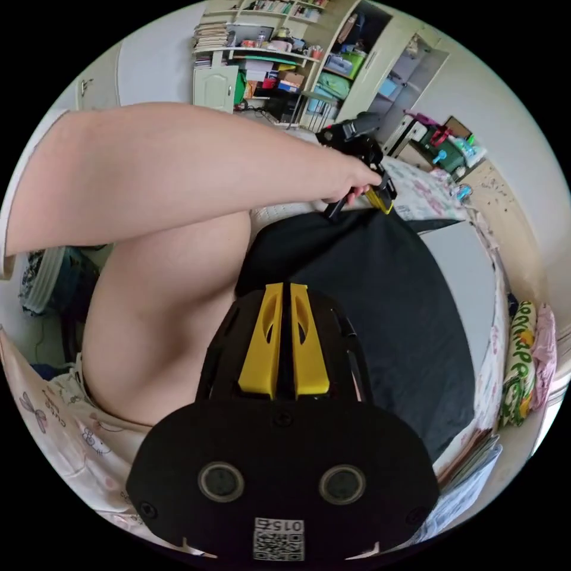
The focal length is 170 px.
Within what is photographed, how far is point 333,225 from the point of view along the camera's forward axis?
0.270m

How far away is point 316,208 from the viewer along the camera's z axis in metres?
0.285

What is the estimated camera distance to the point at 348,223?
278 mm
